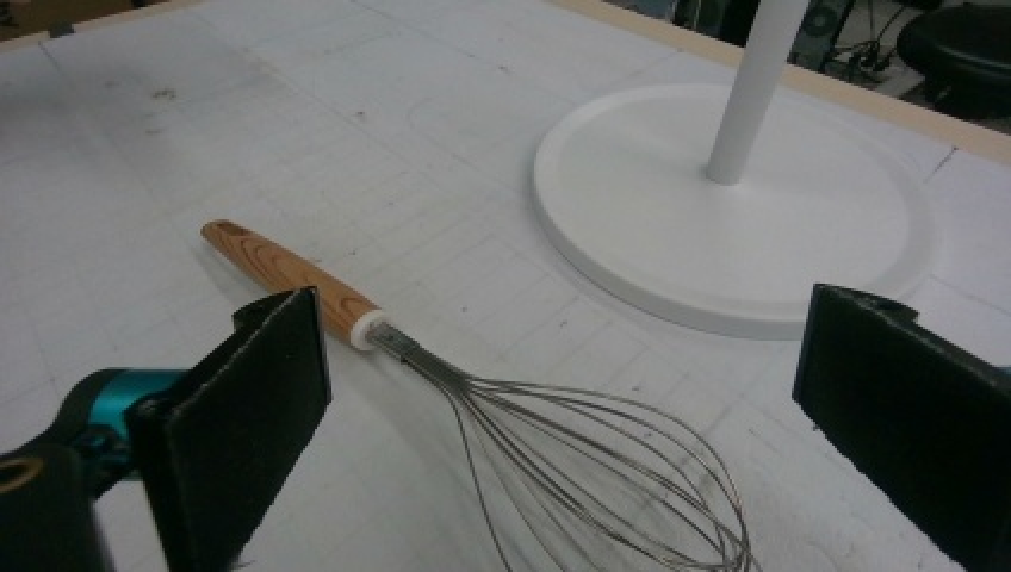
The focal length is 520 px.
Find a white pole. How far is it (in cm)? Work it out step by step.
Location: (745, 125)
Endpoints: (735, 81), (770, 95)
Apparent span = √((770 − 735)² + (95 − 81)²) = 38 px
Real span ≈ 1.7 cm
Distance = focal length × real span ÷ apparent span = 520 × 1.7 ÷ 38 = 23.3 cm
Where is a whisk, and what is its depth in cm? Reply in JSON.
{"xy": [611, 482], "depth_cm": 17.7}
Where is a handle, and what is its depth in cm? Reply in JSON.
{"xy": [275, 268], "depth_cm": 22.3}
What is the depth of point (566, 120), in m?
0.322
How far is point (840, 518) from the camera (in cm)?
16.7
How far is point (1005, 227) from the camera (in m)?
0.263
